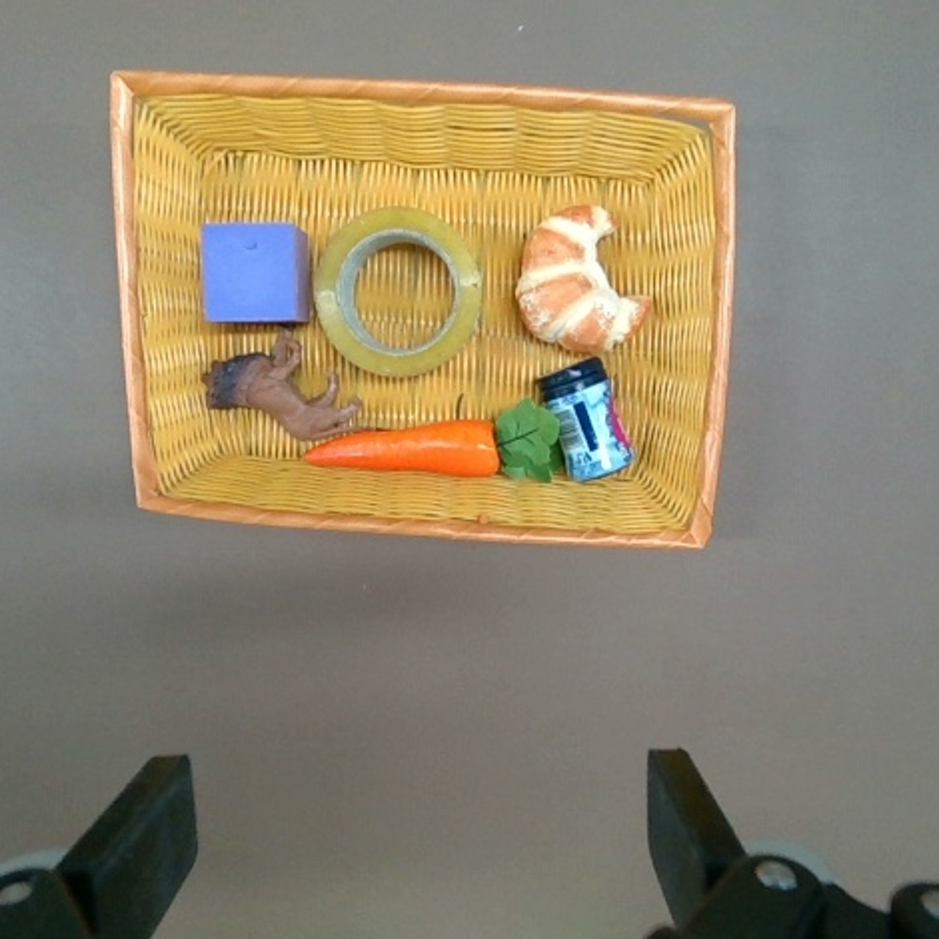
Question: To put the brown toy animal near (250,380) at the tape, which way in the frame must it move? Answer with up or down.
Answer: up

Question: How should the brown toy animal near (250,380) be displaced, using the camera's left/right, up/down and forward/back directions, so that it sits where the purple cube near (254,260) is? (in cm)
Answer: right 1.5 cm, then up 7.2 cm, then back 4.3 cm

Question: Relative to the gripper, is the tape positioned on the left or the right in this image?
Answer: left

